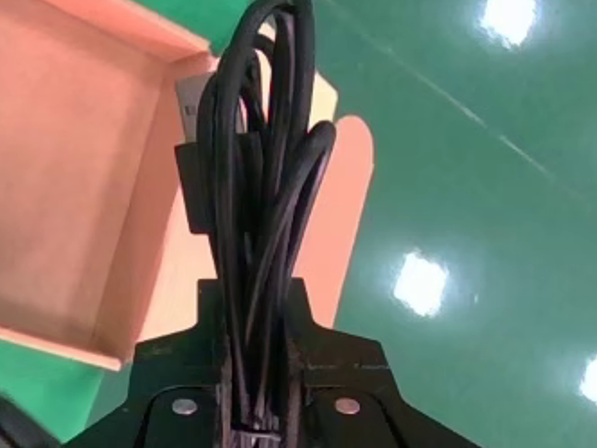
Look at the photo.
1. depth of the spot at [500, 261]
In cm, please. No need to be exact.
148 centimeters.
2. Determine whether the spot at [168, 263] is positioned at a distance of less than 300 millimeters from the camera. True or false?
False.
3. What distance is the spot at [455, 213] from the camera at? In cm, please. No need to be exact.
142 centimeters.
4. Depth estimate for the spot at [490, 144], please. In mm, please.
1471 millimeters.
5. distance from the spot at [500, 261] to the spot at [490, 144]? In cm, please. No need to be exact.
21 centimeters.
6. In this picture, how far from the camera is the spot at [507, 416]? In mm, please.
1487 millimeters.
